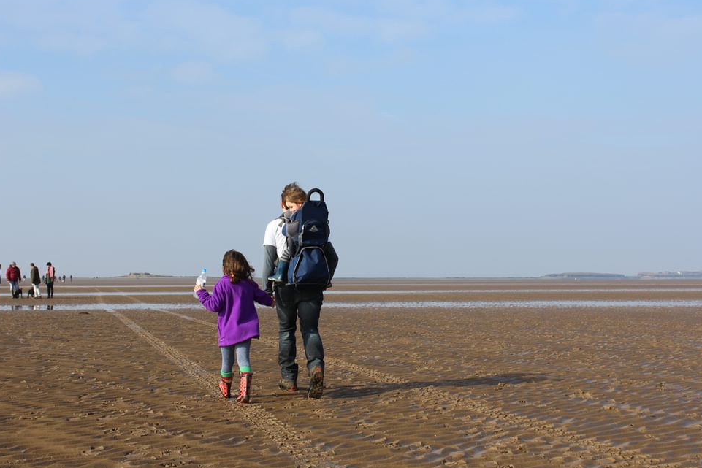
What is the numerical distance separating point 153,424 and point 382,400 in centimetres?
267

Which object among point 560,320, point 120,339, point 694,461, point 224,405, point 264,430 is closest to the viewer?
point 694,461

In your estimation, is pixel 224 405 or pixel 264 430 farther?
pixel 224 405

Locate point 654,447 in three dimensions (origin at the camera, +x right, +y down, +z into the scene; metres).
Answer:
(2.57, 1.81, 6.59)

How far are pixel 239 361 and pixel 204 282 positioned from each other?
0.98 metres

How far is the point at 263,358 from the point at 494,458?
7425mm

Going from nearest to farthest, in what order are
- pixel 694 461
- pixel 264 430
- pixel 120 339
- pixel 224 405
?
1. pixel 694 461
2. pixel 264 430
3. pixel 224 405
4. pixel 120 339

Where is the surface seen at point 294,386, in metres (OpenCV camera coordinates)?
(-0.69, 1.84, 9.36)

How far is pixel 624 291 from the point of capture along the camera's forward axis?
58896 millimetres

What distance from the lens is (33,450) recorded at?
630cm

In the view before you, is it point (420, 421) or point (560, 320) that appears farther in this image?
point (560, 320)

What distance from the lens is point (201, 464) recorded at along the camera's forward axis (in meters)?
5.90

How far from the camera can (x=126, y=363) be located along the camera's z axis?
12.4 metres

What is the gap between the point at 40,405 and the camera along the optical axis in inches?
331

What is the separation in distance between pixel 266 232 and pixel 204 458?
3490mm

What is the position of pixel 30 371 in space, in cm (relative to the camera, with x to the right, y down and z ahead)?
(-469, 201, 1130)

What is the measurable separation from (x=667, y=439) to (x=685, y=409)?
165cm

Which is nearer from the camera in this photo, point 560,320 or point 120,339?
point 120,339

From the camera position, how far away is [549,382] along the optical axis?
1033cm

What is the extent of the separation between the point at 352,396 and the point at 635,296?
4334 cm

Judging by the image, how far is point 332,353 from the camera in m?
14.0

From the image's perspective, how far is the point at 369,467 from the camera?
584 cm

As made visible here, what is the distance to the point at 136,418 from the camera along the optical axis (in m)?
7.68
